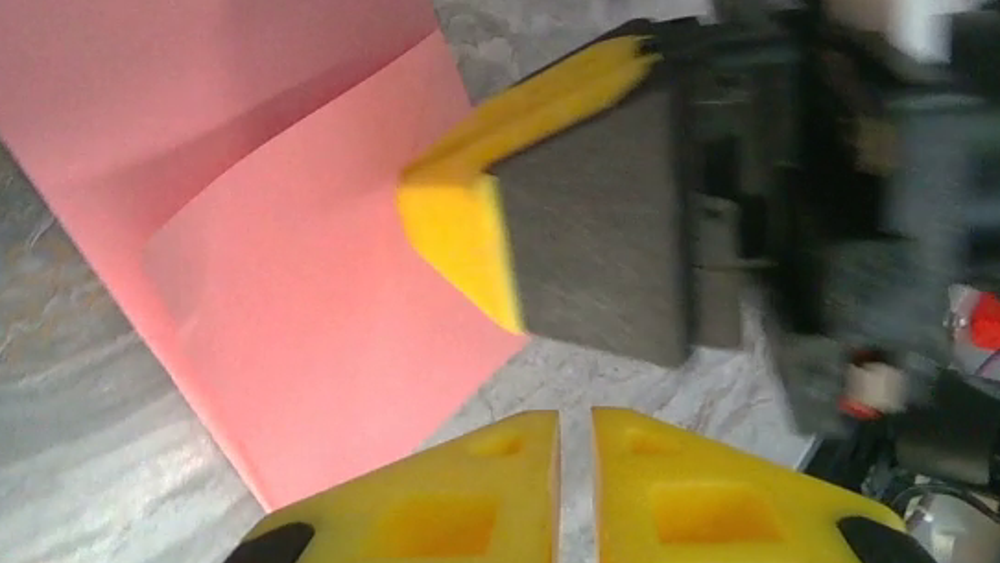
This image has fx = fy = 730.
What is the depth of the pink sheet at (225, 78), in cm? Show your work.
Actual span ≈ 9.6 cm
Endpoints: (19, 160), (426, 0)
Span in pixels = √((426 - 19)² + (160 - 0)²) = 437 px
Distance = focal length × actual span / span in pixels = 730 × 9.6 / 437 = 16.0 cm
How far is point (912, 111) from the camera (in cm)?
10.1
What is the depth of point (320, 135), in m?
0.17
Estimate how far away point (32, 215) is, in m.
0.13
